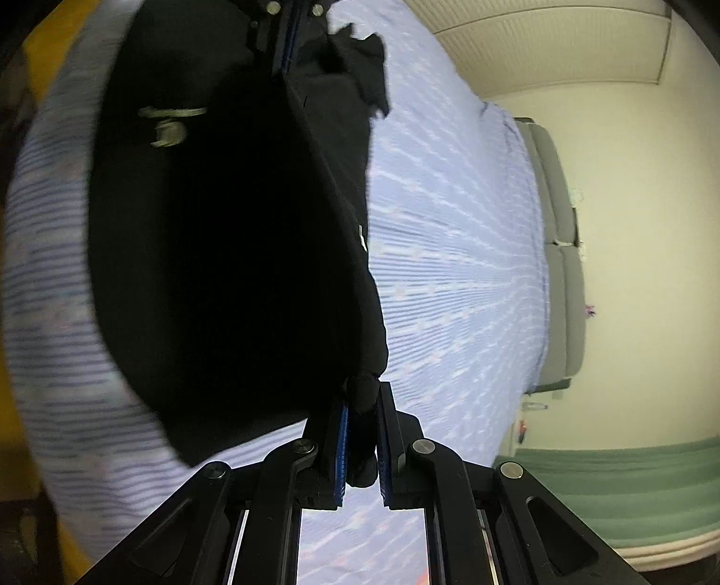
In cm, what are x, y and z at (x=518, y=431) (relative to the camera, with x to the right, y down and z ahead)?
(125.5, 107.5, 184.0)

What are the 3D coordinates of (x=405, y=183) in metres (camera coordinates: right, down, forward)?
(0.055, -0.134, 0.333)

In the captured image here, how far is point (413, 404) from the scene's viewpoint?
0.31 metres

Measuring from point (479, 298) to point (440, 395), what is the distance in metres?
0.26

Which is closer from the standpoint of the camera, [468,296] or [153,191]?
[153,191]

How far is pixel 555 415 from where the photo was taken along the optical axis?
1778mm

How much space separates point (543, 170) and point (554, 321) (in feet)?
3.36

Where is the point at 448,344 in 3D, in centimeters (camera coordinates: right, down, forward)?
(12.9, 7.5, 40.4)

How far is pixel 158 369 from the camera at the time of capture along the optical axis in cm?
13.0

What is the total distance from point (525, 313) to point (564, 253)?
0.81 m

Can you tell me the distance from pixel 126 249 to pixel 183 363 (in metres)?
0.07

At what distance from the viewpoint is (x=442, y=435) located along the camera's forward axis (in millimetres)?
374

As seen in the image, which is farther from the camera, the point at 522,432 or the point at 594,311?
the point at 522,432

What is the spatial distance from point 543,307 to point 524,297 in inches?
17.23

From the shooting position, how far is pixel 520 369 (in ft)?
3.65

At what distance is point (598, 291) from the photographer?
5.275 ft

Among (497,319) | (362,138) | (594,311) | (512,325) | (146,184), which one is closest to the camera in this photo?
(146,184)

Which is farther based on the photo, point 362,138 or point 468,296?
point 468,296

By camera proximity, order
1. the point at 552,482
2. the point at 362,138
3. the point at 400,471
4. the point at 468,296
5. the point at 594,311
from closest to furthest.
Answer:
the point at 400,471, the point at 362,138, the point at 468,296, the point at 552,482, the point at 594,311

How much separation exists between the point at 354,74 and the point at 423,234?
0.22m

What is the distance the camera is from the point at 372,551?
23.1 centimetres

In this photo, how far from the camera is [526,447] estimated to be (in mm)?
1873

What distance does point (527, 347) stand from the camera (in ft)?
4.09
